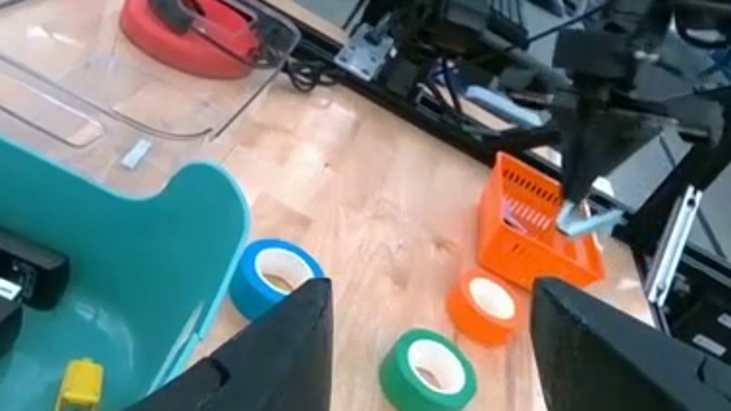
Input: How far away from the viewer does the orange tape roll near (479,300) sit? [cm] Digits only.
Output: 50.1
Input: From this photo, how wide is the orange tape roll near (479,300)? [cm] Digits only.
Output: 5.7
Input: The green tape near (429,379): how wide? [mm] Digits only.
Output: 57
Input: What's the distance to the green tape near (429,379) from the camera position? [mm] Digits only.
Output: 407
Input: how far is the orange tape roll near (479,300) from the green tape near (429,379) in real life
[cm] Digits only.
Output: 11.2
